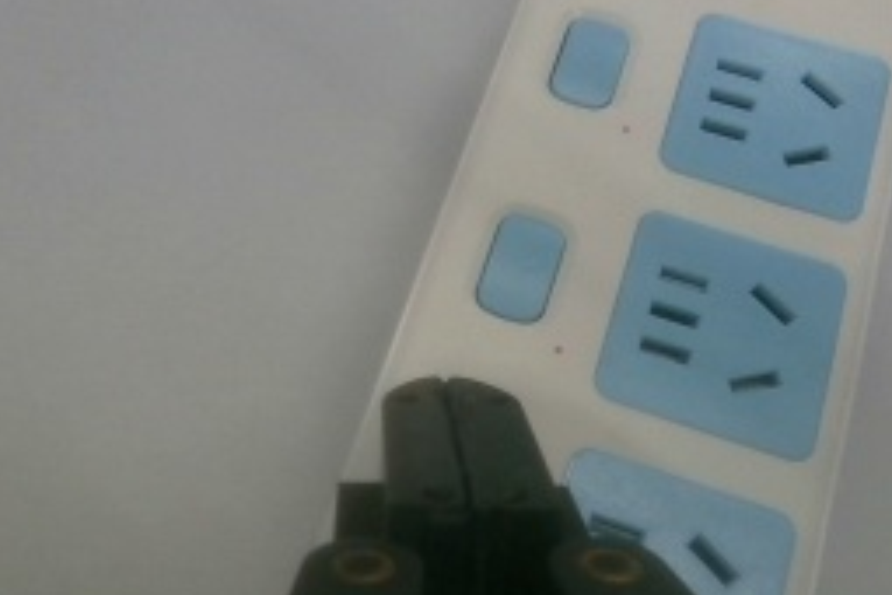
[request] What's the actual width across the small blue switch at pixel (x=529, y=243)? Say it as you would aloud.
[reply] One centimetre.
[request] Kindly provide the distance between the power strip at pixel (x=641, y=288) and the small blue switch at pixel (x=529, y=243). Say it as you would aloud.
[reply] Two centimetres.
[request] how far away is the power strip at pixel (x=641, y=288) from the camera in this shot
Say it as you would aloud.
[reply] Twelve centimetres.
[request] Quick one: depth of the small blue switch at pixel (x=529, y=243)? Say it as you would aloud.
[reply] Twelve centimetres.
